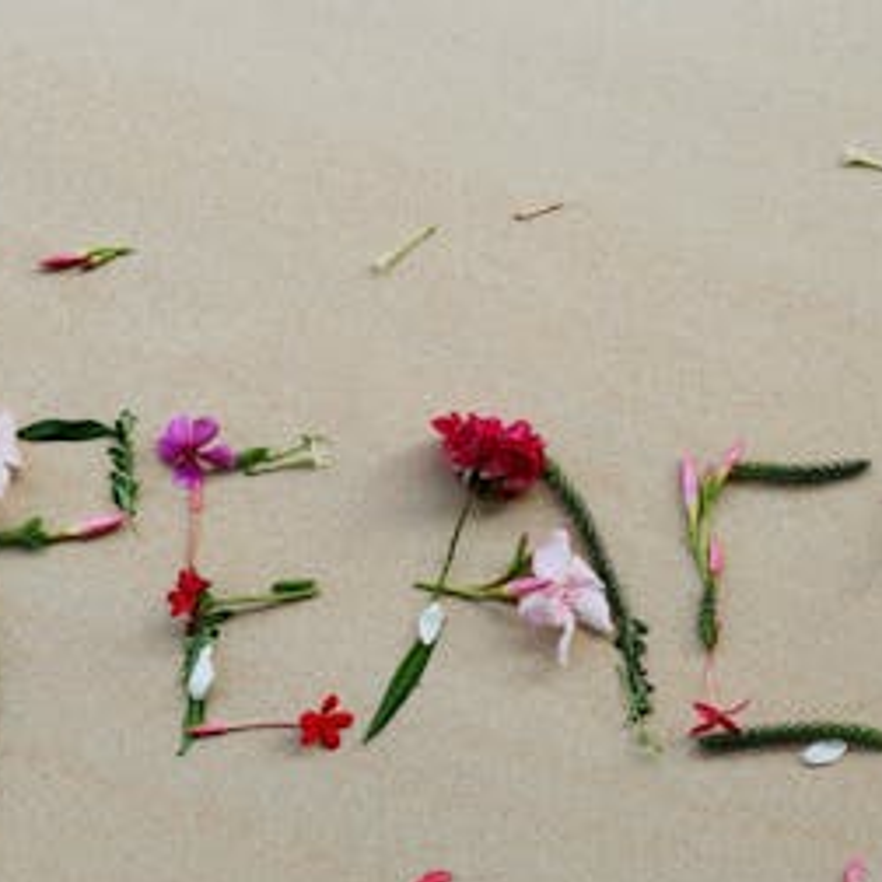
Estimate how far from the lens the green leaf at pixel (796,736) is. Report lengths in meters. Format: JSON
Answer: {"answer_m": 1.537}
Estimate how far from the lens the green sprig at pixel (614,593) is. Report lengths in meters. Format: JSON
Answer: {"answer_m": 1.572}
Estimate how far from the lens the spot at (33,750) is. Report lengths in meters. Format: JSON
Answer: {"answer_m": 1.537}
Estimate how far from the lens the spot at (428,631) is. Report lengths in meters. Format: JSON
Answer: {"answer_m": 1.559}
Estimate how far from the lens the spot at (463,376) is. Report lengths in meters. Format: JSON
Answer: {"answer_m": 1.632}
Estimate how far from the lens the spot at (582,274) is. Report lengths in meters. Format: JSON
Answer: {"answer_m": 1.659}
